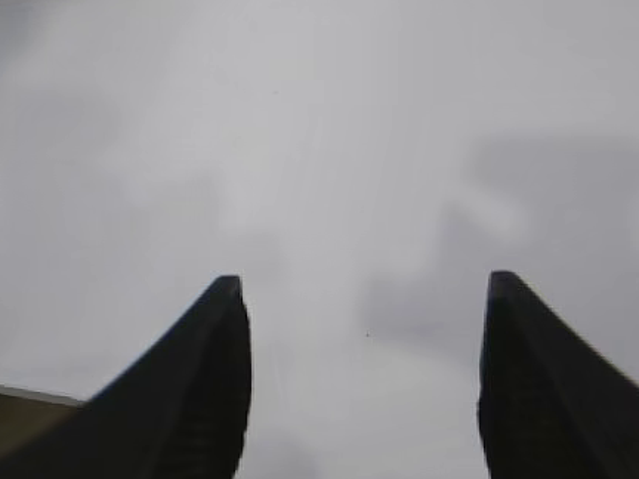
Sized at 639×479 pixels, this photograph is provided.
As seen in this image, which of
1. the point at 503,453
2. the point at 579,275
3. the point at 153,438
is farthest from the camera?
the point at 579,275

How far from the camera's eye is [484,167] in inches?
15.76

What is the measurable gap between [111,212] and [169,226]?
0.116 ft

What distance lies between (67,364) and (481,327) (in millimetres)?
204

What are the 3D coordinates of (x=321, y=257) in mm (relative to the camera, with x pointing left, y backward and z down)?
(-1, -385, 10)

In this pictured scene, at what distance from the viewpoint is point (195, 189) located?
41.5cm

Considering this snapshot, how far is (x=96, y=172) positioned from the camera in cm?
42.8

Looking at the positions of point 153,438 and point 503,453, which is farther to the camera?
point 503,453

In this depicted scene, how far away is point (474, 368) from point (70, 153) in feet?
0.860

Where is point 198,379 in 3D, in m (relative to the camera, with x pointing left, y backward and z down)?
(0.014, -0.091, 0.017)

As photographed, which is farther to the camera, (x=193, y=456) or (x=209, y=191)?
(x=209, y=191)

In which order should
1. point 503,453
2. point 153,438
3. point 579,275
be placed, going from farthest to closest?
point 579,275, point 503,453, point 153,438

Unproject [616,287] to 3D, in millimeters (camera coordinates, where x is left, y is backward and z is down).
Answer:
(-148, -358, 24)

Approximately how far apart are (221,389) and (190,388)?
0.049ft

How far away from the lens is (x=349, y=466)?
0.336 metres

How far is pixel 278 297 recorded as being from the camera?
0.378 metres

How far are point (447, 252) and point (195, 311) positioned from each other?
286 mm

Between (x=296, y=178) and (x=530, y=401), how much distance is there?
327 millimetres

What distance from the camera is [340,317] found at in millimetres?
369

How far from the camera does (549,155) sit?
0.399m

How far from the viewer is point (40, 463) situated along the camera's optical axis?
7.3cm

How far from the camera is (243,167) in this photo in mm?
419

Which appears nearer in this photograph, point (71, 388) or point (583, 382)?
point (583, 382)
